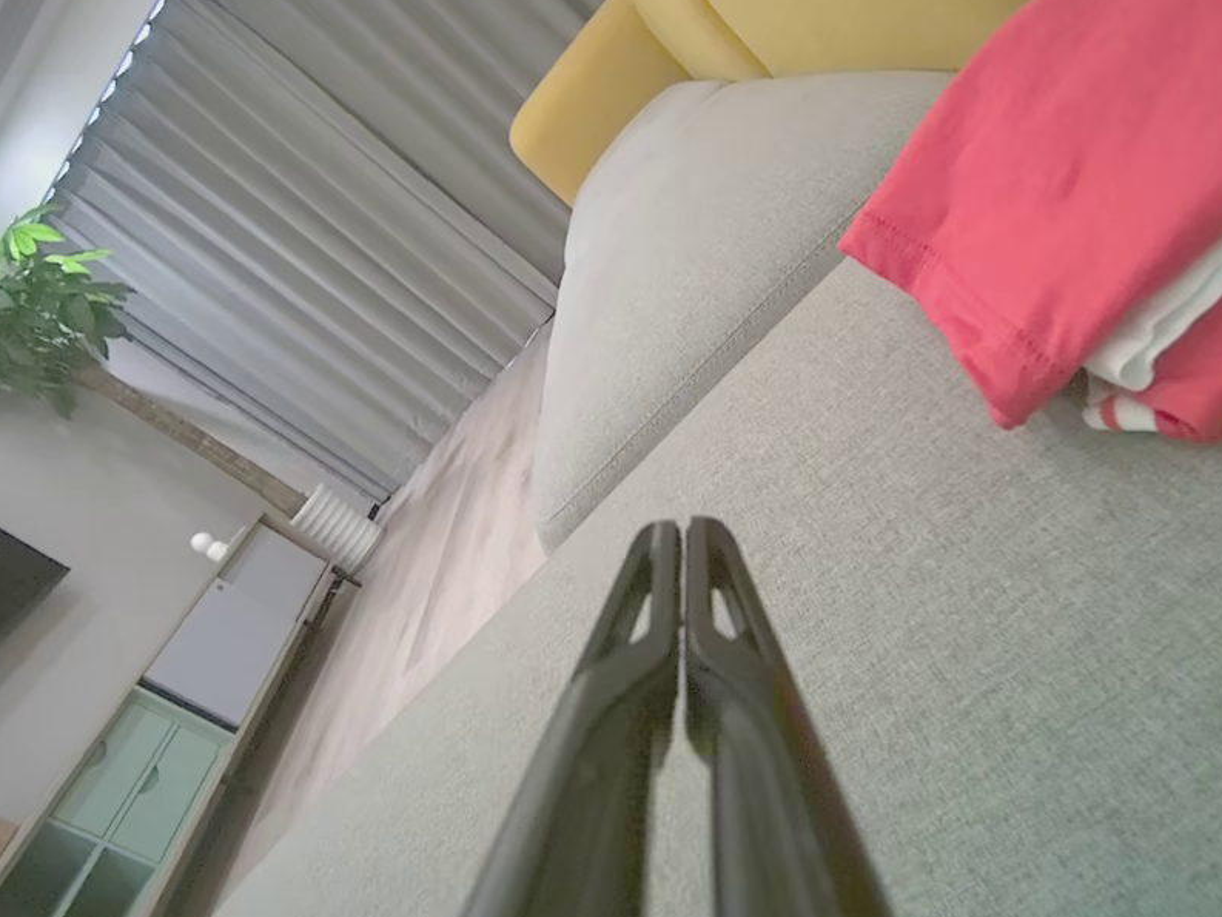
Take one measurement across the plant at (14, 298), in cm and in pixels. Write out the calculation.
Actual span ≈ 67.8 cm
Opposite edges: (12, 395), (17, 218)
Span in the image = √((17 − 12)² + (395 − 218)²) = 177 px
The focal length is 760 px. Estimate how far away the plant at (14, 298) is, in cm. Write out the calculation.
Distance = focal length × actual span / span in the image = 760 × 67.8 / 177 = 291.1 cm
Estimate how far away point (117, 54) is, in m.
3.092
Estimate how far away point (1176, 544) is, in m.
0.166
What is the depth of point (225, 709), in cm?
231.4
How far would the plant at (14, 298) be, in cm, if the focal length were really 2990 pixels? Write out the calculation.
Distance = focal length × actual span / span in the image = 2990 × 67.8 / 177 = 1145.3 cm
